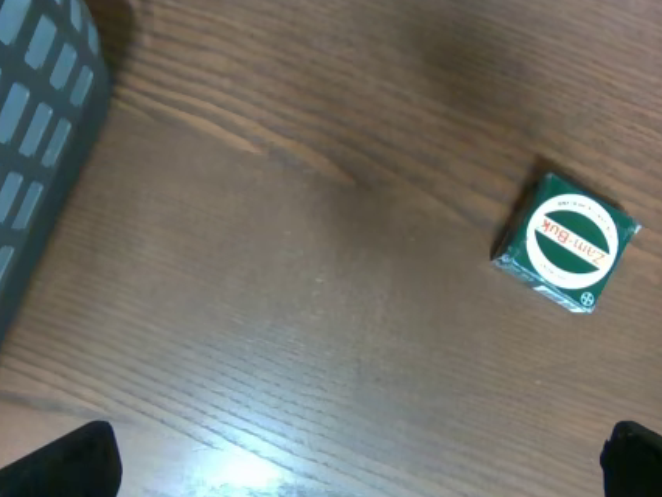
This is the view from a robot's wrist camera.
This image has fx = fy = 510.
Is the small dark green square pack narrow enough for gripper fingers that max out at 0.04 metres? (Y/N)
N
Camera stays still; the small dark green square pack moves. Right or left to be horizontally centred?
left
